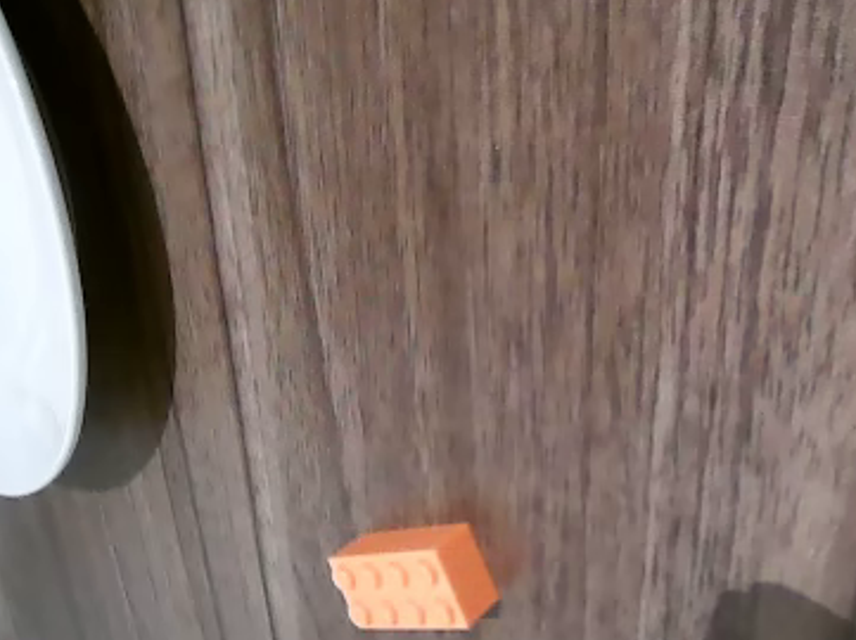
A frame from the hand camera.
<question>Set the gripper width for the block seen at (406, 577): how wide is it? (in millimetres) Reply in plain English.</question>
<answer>From the image, the width of the block seen at (406, 577) is estimated at 20 millimetres.</answer>
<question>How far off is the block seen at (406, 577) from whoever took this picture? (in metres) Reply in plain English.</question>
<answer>In this image, the depth of the block seen at (406, 577) is roughly 0.164 metres.</answer>
